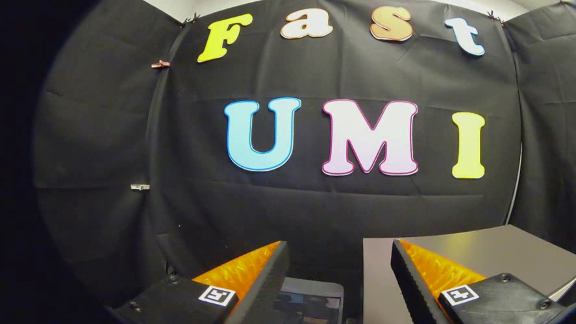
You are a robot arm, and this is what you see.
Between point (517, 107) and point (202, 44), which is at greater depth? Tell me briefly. Between point (517, 107) and point (202, 44), the more distant from the lens is point (202, 44).
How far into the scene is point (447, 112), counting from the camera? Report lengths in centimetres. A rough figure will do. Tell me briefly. The distance between the lens and point (447, 112) is 62 centimetres.
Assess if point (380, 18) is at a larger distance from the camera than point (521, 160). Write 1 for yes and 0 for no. 1
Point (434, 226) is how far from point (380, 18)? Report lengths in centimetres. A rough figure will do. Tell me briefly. The Euclidean distance from point (380, 18) to point (434, 226) measures 109 centimetres.
